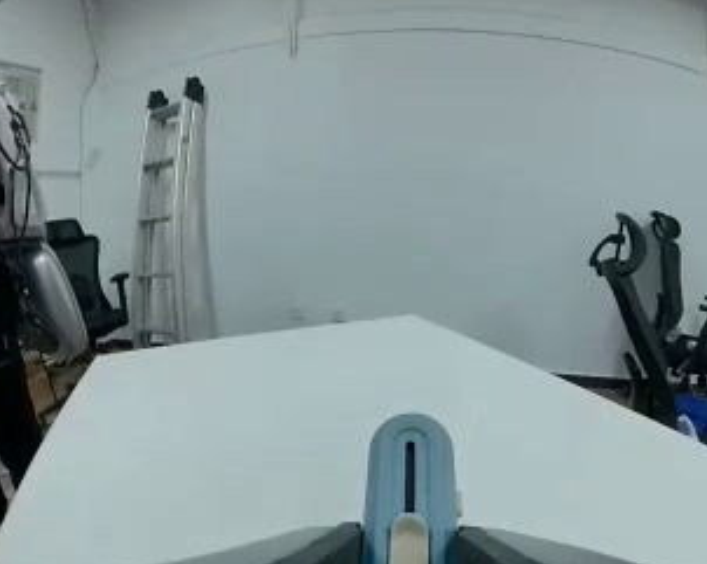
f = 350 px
more distant: the surface at column 577, row 401 or the surface at column 251, row 211: The surface at column 251, row 211
the white table at column 225, row 413 z distance from camera: 14 in
true distance the surface at column 183, row 73 to the surface at column 506, row 380: 113 in
office chair pixel: column 668, row 321
